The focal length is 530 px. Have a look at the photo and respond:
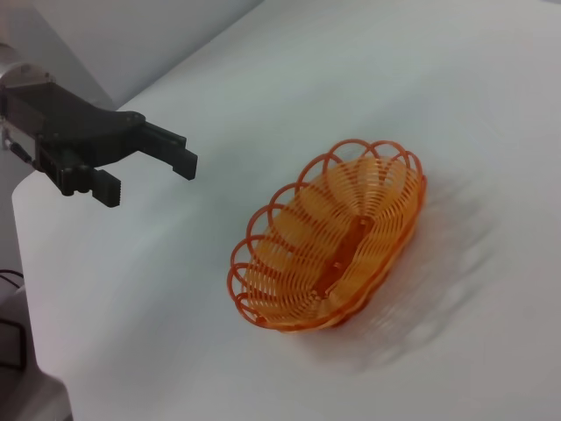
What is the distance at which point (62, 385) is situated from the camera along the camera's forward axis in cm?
51.9

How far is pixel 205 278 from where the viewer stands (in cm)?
50.2

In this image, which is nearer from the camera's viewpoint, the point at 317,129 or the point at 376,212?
the point at 376,212

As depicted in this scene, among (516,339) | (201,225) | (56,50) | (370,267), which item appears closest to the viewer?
(516,339)

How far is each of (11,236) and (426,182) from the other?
0.938 metres

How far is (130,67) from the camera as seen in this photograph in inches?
34.18

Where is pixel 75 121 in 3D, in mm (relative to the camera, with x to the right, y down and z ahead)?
(-159, -68, 404)

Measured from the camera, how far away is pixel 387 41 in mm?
641

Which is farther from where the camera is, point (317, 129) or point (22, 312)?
point (22, 312)

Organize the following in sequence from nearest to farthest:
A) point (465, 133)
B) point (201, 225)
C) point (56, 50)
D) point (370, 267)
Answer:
point (370, 267), point (465, 133), point (201, 225), point (56, 50)

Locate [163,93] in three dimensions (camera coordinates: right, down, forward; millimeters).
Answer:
(-195, -188, 846)

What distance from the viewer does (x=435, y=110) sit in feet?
1.688

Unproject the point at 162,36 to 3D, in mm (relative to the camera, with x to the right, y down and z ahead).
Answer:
(-202, -286, 871)

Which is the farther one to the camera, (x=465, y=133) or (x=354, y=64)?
(x=354, y=64)

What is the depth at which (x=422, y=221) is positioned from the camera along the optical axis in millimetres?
429

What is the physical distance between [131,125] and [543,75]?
0.360m

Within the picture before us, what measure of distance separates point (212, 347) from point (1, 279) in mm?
823

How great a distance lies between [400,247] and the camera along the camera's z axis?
1.287 feet

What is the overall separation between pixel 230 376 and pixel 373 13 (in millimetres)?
510

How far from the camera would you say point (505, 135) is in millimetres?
451

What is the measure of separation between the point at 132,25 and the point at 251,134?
13.61 inches

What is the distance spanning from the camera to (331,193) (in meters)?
0.452

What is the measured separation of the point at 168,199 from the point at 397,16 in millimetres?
363
